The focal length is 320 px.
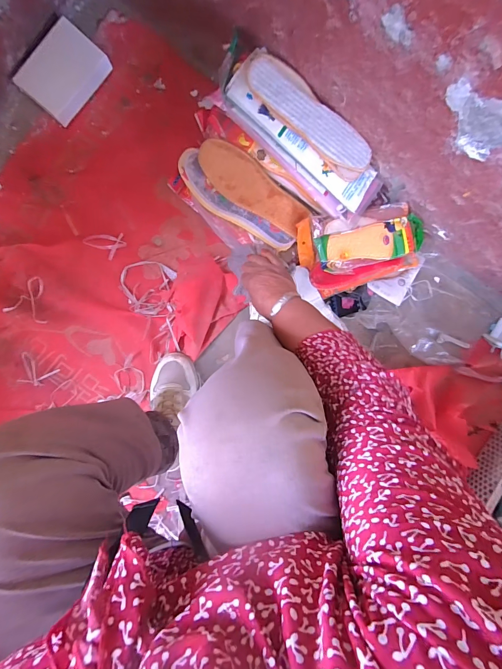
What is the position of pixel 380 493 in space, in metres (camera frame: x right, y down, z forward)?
(0.084, 0.103, 0.210)

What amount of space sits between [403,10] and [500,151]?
0.207m

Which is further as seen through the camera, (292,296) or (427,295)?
(427,295)

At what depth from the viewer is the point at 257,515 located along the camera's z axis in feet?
0.704

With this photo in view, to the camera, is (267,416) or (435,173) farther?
(435,173)

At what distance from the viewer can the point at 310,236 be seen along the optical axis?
62.8 cm

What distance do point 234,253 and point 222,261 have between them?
35 mm

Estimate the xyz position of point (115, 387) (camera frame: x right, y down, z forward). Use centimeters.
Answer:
(-29.0, 11.5, 69.5)

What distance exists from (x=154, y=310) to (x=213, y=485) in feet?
1.688

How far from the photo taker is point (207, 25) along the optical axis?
21.35 inches

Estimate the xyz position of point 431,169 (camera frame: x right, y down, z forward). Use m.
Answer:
(0.286, -0.263, 0.515)

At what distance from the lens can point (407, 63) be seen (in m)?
0.392

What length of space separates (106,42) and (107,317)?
21.36 inches

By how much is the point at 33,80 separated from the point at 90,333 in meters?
0.483

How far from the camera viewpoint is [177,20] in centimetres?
57.1

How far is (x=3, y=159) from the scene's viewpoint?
645 millimetres

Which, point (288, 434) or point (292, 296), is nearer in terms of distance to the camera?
point (288, 434)

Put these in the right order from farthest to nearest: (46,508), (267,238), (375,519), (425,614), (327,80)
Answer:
(267,238) → (327,80) → (46,508) → (375,519) → (425,614)

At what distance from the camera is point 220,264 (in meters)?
0.664

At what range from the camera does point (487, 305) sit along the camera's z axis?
2.361ft

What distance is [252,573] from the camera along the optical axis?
0.638 ft

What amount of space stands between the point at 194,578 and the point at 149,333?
515mm

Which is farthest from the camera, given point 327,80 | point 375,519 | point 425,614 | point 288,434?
point 327,80
